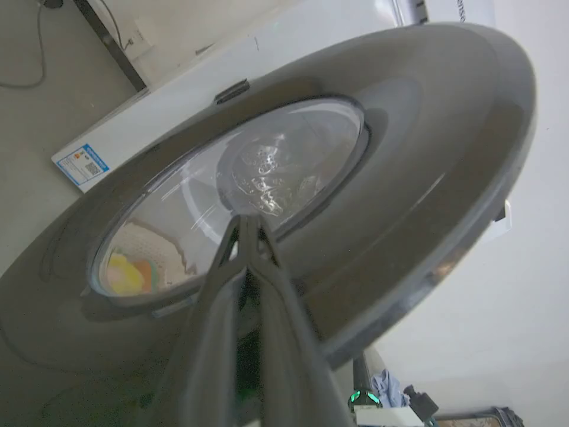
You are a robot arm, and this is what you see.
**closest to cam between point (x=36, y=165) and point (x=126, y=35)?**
Point (x=36, y=165).

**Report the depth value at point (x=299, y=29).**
Around 41.2 cm.

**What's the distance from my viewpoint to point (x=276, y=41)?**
Around 42.3 cm.

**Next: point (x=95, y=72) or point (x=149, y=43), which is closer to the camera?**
Point (x=95, y=72).

